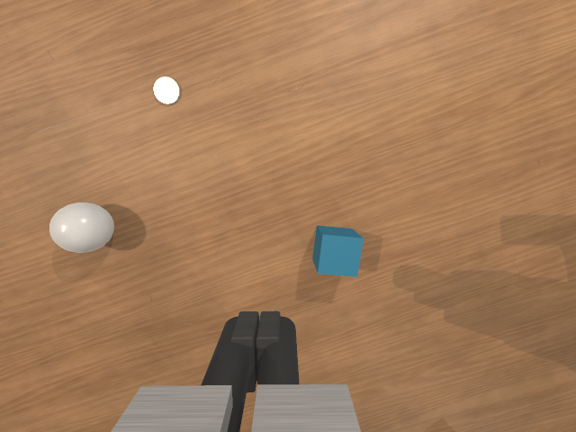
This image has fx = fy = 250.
[request] How far is the point at (404, 170) from where the picture was taken in centimeters? A rough figure will do. Format: JSON
[reply] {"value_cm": 24}
[request] Is it the case that the point at (287, 262) is closer to the camera than the block at (337, 251)? Format: JSON
[reply] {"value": false}
[request] What distance is the point at (66, 125) from the camera at in centimeters? A rough figure will do. Format: JSON
[reply] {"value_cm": 22}
[request] Could you tell me how far apart the block at (337, 251) and the coin at (166, 90) really are in centimeters? A rough figure will do. Format: JSON
[reply] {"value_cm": 20}
[request] Estimate the distance from the camera to the coin at (166, 90). Answer in centimeters. A rough figure will do. Format: JSON
[reply] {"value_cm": 22}
[request] I'm trying to tell which is farther from the camera, the ball at (81, 227) or the point at (511, 188). Format: JSON
[reply] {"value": "point at (511, 188)"}
